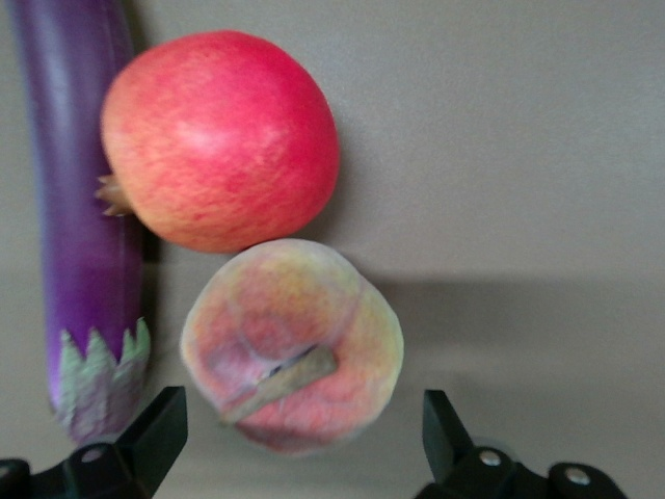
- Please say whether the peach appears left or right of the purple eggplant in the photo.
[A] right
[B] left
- [A] right
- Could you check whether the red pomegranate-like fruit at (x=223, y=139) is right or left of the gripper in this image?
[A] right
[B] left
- [B] left
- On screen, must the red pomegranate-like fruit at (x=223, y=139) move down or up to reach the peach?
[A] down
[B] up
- [A] down
